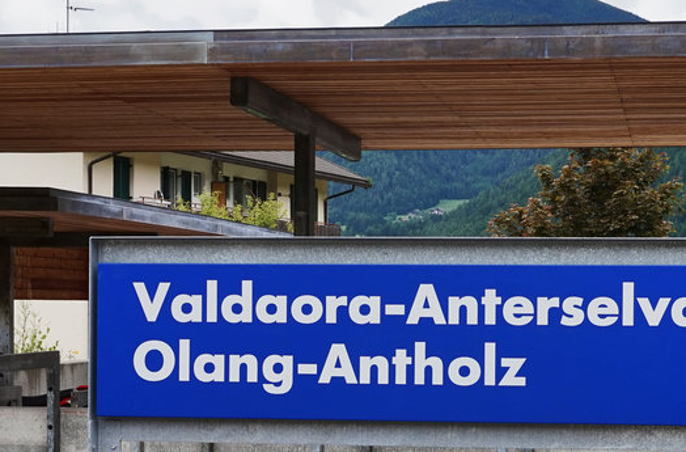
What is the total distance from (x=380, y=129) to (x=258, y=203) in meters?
36.6

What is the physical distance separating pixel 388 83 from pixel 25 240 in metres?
8.53

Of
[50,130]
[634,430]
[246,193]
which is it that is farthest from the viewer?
[246,193]

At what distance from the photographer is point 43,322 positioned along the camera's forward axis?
44701 mm

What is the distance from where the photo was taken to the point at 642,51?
8.47 meters

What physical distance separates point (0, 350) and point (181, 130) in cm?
556

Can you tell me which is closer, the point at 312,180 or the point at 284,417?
the point at 284,417

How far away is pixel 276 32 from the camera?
908cm

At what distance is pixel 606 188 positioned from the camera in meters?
45.0

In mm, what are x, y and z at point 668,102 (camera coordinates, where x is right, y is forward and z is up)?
(2874, 10982, 1095)

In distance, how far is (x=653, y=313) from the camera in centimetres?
463

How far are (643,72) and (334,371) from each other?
539 cm

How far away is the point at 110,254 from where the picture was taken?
201 inches

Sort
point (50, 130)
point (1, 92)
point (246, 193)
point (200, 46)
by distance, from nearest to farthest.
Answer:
point (200, 46) < point (1, 92) < point (50, 130) < point (246, 193)

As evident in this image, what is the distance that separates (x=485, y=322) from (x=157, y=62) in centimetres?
505

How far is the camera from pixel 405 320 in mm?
4860

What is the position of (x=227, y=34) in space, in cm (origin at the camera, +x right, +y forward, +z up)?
(-80, 907, 133)

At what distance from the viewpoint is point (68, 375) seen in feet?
63.3

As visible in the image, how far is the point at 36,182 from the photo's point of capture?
46040 mm

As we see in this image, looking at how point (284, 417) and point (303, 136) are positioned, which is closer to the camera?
point (284, 417)

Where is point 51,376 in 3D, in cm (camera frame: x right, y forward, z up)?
(-210, 930, -110)

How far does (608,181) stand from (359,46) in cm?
3740

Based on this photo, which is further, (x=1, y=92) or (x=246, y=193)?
(x=246, y=193)
